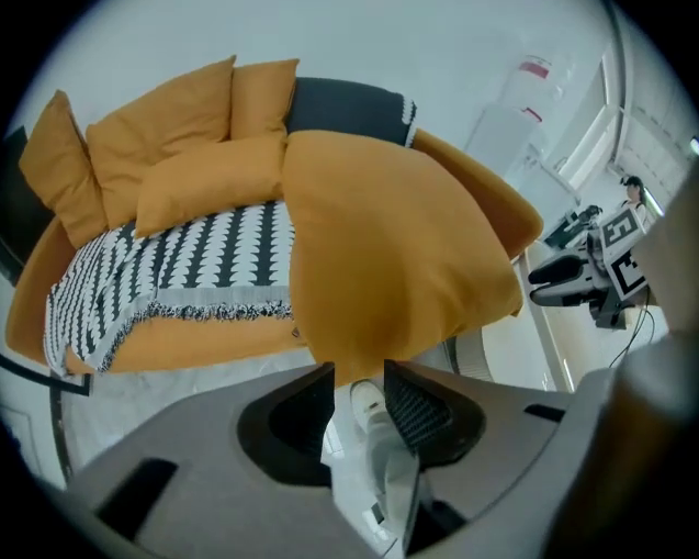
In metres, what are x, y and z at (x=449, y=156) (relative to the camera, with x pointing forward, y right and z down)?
(0.399, 0.308, -0.384)

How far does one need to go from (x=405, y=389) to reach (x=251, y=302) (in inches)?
8.92

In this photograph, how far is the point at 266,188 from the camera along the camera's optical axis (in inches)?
10.89

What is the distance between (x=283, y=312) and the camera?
0.753ft

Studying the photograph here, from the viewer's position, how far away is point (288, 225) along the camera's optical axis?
0.294 meters

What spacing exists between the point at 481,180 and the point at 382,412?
715 millimetres

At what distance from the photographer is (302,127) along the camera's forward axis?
40.2 cm

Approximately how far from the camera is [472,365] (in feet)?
1.502

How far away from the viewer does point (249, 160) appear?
0.821 ft

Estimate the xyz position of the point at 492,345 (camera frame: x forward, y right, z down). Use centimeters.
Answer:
(42.2, 46.7, 21.7)

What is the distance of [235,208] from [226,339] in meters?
0.254

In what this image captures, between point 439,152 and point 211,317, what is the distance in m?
0.723

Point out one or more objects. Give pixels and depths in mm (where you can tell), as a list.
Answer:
- black-and-white patterned throw [185,275]
- cushion [392,242]
- round orange sofa [480,187]: 339 mm

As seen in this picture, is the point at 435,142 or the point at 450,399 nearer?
the point at 450,399

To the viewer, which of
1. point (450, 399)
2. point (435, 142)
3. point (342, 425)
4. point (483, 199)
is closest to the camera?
point (450, 399)

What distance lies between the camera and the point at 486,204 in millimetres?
335

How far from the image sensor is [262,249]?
0.857 feet
